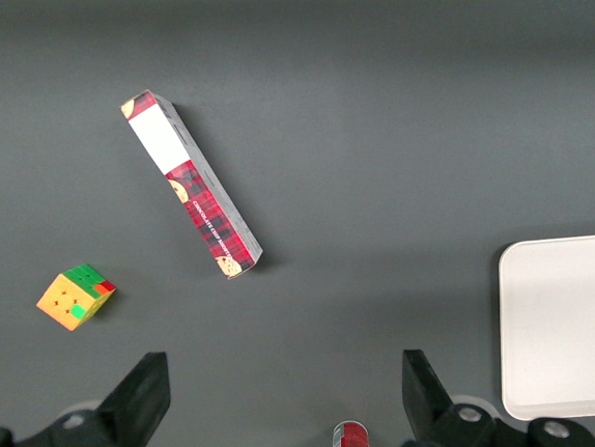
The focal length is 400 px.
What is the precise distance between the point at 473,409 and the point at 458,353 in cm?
52.2

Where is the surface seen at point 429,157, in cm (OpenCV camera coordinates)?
(17.8, -8.9, 53.4)

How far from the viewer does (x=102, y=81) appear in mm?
542

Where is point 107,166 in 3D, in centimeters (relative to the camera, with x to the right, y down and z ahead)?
(-26.0, -7.8, 55.8)

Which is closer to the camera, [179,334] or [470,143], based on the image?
[470,143]

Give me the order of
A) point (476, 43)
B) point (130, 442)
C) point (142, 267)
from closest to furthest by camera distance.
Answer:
point (130, 442) → point (476, 43) → point (142, 267)

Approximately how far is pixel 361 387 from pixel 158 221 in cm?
37.7

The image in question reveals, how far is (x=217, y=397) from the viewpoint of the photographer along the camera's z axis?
59.9 centimetres

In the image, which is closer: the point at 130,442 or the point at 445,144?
the point at 130,442

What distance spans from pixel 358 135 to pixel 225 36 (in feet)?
0.71

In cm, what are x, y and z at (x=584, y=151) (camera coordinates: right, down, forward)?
(38.5, -9.6, 52.2)

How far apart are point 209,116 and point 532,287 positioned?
504mm

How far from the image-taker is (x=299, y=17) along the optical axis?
0.52 metres

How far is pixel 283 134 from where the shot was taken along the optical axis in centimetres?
54.0

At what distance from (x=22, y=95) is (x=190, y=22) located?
0.25 metres

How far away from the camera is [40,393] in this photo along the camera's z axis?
61.1cm

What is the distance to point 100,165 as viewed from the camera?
55.8 centimetres

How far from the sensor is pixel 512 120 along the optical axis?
521 mm

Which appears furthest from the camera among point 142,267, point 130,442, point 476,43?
point 142,267

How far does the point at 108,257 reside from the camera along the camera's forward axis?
0.58 m

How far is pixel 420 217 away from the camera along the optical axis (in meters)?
0.55

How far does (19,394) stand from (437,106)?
0.73m
